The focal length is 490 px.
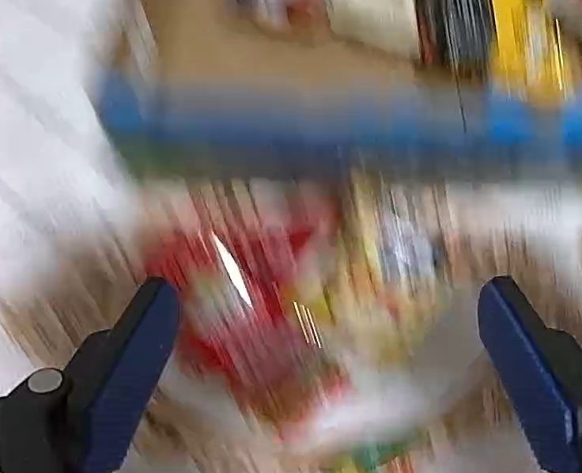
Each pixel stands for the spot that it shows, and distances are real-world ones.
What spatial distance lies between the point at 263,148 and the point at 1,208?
189 mm

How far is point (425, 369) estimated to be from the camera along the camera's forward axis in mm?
287

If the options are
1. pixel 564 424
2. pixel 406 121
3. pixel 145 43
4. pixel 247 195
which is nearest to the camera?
pixel 564 424

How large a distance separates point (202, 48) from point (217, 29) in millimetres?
18

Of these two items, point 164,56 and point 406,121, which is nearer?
point 406,121

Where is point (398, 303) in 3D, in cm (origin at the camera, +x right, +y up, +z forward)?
(6.1, -4.0, 27.4)

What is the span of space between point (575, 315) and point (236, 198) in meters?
0.246

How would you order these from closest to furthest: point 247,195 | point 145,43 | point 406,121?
point 406,121, point 145,43, point 247,195

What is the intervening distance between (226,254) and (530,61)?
0.761 ft

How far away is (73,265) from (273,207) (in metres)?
0.127

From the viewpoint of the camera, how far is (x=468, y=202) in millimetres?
292

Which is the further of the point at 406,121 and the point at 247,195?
the point at 247,195

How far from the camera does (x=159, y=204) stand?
0.910ft

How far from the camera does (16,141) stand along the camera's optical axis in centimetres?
27.0

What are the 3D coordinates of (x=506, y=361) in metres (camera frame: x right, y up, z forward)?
(0.046, -0.029, 0.097)

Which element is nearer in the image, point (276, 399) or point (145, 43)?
point (145, 43)

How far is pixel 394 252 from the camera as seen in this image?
0.892 feet

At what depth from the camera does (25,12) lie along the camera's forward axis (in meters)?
0.281

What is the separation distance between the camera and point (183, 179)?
0.238 meters

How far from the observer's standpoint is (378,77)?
0.987 ft

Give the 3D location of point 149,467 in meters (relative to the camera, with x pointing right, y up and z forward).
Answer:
(-0.091, -0.151, 0.279)

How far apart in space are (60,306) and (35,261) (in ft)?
0.103

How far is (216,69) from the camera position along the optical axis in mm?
293
